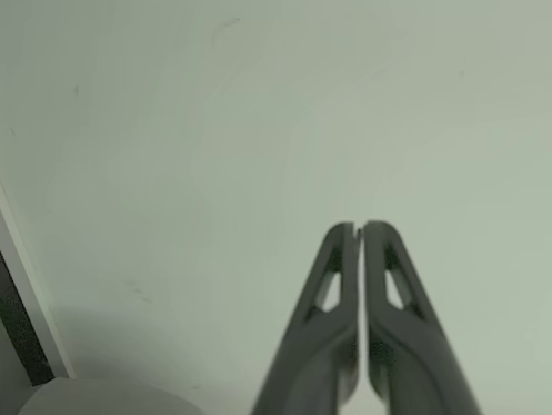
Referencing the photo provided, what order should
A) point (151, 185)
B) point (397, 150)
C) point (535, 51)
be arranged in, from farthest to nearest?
point (151, 185) > point (397, 150) > point (535, 51)

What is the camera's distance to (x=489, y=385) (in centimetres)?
78.6

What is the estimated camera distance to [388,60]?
0.55 m

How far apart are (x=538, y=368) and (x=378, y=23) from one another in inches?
22.25

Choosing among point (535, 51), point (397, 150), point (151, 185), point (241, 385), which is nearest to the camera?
point (535, 51)

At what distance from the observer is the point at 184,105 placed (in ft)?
2.00

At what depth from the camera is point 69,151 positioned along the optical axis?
25.98 inches

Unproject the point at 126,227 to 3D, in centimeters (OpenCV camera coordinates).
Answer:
(-18.5, 2.5, 71.1)

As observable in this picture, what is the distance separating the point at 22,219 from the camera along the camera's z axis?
726 mm

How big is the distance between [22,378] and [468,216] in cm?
70.2

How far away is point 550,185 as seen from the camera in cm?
60.5

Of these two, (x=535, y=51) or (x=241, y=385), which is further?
(x=241, y=385)

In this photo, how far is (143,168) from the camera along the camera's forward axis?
0.66 meters

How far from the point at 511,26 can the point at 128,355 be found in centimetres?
69.0

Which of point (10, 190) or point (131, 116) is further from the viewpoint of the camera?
point (10, 190)

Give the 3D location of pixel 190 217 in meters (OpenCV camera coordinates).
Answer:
(-0.103, 0.012, 0.690)

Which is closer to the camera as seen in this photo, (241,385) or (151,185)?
(151,185)

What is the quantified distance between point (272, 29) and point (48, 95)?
261mm

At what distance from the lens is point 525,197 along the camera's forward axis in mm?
617

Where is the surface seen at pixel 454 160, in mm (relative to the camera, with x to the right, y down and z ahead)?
(207, -54, 603)

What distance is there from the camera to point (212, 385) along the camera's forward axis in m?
0.86

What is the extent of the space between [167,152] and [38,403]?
34.6 cm

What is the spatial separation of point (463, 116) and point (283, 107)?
7.80 inches
